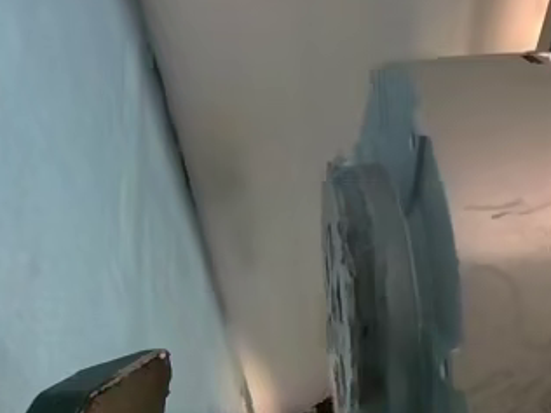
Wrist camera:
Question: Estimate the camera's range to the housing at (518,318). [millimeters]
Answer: 82 mm

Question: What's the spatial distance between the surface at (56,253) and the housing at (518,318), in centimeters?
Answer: 25.7 cm

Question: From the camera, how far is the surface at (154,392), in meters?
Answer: 0.103 m

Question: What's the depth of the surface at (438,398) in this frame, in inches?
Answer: 3.7 in

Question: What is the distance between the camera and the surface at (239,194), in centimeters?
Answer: 76.9 cm

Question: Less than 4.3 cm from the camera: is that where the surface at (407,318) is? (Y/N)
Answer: N

